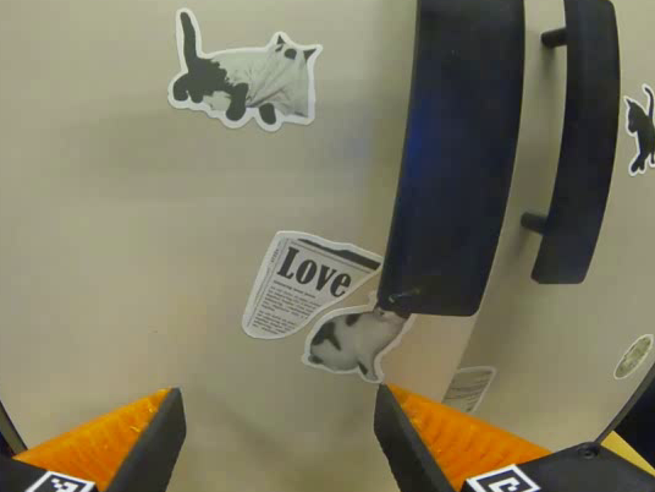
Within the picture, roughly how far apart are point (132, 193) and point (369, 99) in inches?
3.88

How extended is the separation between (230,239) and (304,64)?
80mm

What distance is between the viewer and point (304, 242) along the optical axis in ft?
0.498

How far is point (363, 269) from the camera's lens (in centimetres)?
16.0

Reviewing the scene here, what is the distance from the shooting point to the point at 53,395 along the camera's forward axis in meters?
0.164

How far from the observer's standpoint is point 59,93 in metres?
0.113

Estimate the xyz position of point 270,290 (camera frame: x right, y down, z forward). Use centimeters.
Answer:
(-2.3, 2.1, 15.7)

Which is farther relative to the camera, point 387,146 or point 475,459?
point 387,146

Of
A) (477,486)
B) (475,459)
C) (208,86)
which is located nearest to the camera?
(477,486)

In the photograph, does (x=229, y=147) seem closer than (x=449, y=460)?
No

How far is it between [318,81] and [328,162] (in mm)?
34

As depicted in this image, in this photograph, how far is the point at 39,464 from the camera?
0.070 m

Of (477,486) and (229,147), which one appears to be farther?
(229,147)

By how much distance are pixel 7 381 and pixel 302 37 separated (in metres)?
0.252

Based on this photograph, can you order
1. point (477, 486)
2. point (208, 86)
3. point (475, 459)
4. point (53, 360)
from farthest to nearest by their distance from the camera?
point (53, 360) → point (208, 86) → point (475, 459) → point (477, 486)

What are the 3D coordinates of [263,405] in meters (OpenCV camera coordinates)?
(-0.030, 0.092, 0.181)

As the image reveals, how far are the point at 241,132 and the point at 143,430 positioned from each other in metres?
0.125

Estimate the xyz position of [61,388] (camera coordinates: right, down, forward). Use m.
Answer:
(-0.139, 0.092, 0.163)

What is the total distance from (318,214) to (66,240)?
0.105 metres

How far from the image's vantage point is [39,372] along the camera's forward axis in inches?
6.19

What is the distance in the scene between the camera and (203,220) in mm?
142

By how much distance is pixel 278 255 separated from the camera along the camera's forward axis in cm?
15.2

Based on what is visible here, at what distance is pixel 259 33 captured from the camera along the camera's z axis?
119mm
